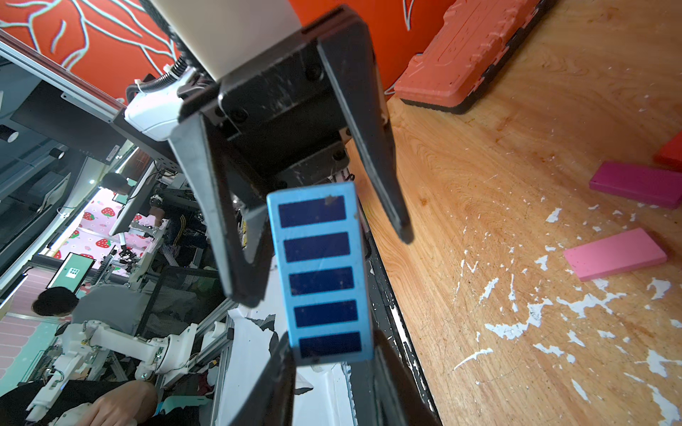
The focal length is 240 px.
Set the gripper width for the striped blue block: how wide is it?
A. 1.1 inches B. 1.9 inches
A
Could you tell me how long the striped blue block is in the real world?
A. 1.4 inches B. 2.3 inches C. 3.9 inches D. 0.8 inches
B
